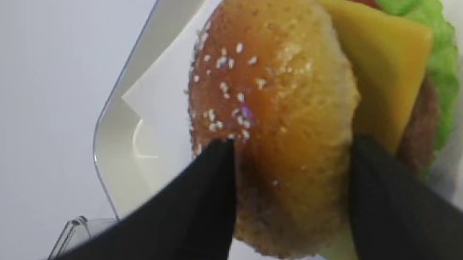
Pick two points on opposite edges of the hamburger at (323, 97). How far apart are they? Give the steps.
True size ≈ 8.6 cm
Endpoints: (209, 17), (427, 169)
Size in the image = √((427 − 209)² + (169 − 17)²) = 266 px
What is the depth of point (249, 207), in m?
0.122
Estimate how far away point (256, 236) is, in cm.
12.5
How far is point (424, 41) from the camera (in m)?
0.141
